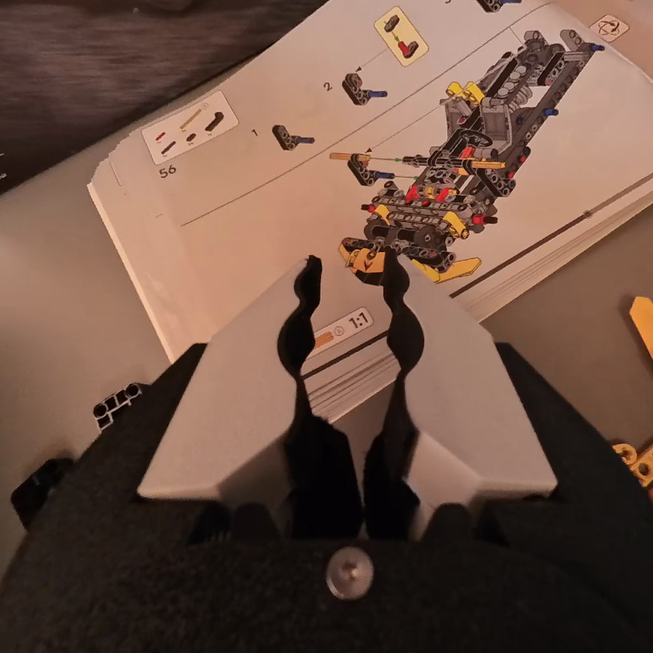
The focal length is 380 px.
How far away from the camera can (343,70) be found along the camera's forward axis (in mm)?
209

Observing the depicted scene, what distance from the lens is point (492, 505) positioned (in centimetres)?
6.2

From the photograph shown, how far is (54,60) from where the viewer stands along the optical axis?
193 mm

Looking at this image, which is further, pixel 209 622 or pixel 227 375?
pixel 227 375

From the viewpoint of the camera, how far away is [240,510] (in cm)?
6.3

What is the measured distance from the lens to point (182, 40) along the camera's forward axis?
210 mm

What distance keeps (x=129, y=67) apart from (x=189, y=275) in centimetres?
12.1

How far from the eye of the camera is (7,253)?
0.226m

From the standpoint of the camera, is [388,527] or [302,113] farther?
[302,113]

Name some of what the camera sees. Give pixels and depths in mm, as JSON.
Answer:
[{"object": "open instruction booklet", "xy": [394, 126], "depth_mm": 197}]

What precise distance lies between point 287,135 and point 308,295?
0.134 metres

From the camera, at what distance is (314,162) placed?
0.671ft

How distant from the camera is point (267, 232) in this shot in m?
0.200

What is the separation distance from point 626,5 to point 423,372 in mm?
270

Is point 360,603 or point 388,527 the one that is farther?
point 388,527

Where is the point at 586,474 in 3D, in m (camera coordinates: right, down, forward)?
(0.045, 0.025, 0.064)

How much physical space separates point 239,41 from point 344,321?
18.3 centimetres

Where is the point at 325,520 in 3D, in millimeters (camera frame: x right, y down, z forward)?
(1, 78, 162)
